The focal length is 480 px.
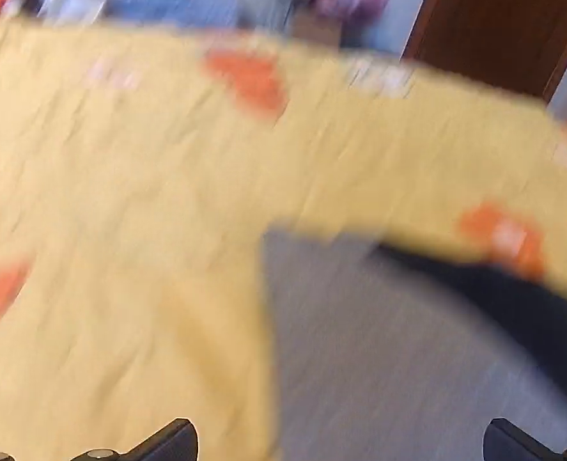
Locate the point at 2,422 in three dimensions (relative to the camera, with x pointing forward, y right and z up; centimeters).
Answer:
(20.2, -14.9, -9.0)

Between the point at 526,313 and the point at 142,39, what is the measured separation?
0.553 metres

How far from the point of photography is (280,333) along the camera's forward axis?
276 millimetres

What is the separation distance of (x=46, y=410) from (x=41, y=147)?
24.6 centimetres

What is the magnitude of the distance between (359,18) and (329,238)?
1.833m

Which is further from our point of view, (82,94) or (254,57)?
(254,57)

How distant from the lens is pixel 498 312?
28.3cm

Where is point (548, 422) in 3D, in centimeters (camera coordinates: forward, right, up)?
(21.8, 14.5, -10.2)

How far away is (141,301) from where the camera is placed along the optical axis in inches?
11.01

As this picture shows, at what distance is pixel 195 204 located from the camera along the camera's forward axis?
14.20 inches

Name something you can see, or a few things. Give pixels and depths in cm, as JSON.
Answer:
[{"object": "yellow flowered bedspread", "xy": [79, 216], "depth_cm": 32.4}, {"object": "small grey garment", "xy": [386, 389], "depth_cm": 25.9}]

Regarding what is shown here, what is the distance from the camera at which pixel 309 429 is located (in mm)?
232

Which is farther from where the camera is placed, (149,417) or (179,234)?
(179,234)

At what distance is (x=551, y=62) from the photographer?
7.294 feet

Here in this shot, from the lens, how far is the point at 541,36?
2137mm

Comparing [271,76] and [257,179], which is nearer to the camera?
[257,179]

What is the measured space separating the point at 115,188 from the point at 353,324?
207 mm

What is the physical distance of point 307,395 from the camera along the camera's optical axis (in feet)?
0.815
